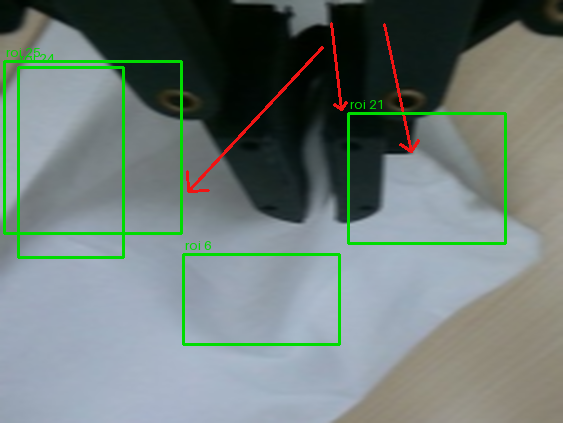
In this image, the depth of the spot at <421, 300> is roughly 22.5 centimeters.
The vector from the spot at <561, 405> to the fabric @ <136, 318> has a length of 29.3 centimeters.
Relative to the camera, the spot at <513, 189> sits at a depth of 19.6 centimeters.
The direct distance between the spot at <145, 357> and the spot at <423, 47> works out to 19.9 centimeters.
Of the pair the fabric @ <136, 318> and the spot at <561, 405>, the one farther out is the spot at <561, 405>.
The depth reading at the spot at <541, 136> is 18.0 centimeters.
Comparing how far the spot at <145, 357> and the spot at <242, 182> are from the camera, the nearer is the spot at <242, 182>.
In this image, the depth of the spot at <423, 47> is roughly 5.9 centimeters.
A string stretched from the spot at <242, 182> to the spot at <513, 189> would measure 14.6 centimeters.
